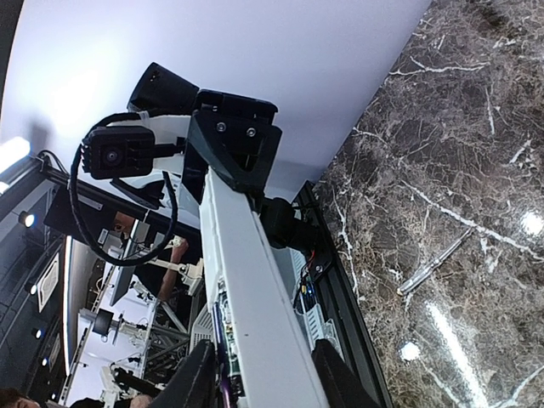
point (42, 199)/point (401, 14) farther from lens = point (42, 199)
point (75, 297)/point (509, 294) farther from lens = point (75, 297)
point (299, 84)/point (426, 198) farther from lens = point (299, 84)
point (223, 83) depth estimate = 63.4cm
Distance (point (42, 199), point (223, 83)) = 454.9cm
